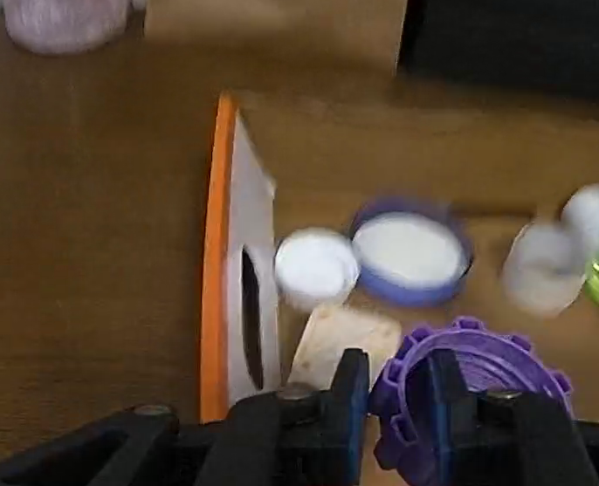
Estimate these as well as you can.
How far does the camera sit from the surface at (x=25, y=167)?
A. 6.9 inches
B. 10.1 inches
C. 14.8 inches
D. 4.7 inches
C
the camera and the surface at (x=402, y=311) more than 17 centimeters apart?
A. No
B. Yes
B
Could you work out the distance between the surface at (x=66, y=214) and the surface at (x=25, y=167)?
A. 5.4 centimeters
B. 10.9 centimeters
A
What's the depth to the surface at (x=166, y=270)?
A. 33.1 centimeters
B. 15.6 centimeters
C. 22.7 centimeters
A
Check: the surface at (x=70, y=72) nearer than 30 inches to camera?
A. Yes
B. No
A
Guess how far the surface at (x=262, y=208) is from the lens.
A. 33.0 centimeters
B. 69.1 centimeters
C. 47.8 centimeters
A
